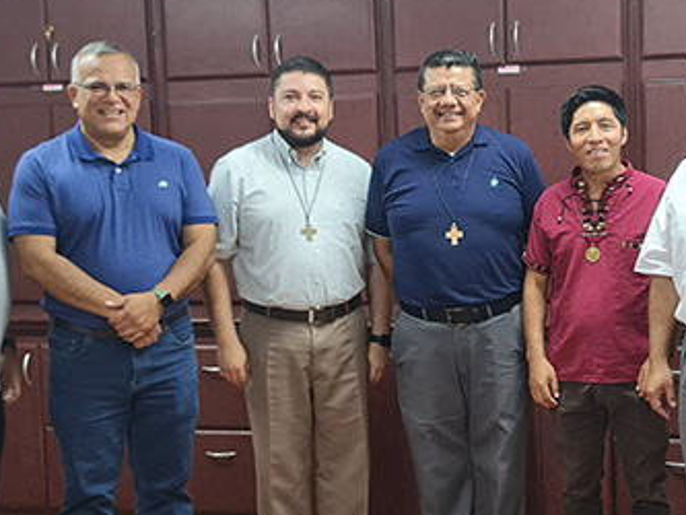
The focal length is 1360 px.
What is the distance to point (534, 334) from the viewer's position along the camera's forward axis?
3883mm

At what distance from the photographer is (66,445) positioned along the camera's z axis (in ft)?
12.4

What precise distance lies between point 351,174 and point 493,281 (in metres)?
0.55

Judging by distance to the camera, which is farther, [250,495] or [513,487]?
[250,495]

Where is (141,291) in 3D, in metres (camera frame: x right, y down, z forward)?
(-0.54, 0.09, 3.75)

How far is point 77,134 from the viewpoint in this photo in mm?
3846

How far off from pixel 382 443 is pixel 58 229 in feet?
5.10

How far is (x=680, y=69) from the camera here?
14.9ft

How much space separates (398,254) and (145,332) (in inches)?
31.3

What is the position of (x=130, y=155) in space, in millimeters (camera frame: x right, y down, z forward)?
(-575, -276, 3829)

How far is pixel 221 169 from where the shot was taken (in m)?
4.14

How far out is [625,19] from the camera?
15.1ft

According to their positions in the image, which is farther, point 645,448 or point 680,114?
point 680,114

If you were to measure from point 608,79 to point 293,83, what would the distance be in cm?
118

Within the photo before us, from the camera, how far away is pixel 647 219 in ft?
12.3

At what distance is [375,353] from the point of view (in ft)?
13.8

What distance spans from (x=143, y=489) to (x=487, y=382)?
102 centimetres

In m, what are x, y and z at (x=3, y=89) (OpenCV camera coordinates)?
(-1.27, -0.63, 5.33)

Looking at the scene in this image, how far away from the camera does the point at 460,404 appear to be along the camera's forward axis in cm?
401

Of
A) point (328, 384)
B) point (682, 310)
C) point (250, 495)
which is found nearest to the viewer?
point (682, 310)

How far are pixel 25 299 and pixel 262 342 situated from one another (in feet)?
5.08

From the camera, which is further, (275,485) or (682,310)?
(275,485)

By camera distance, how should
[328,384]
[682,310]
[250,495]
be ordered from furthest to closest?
[250,495]
[328,384]
[682,310]
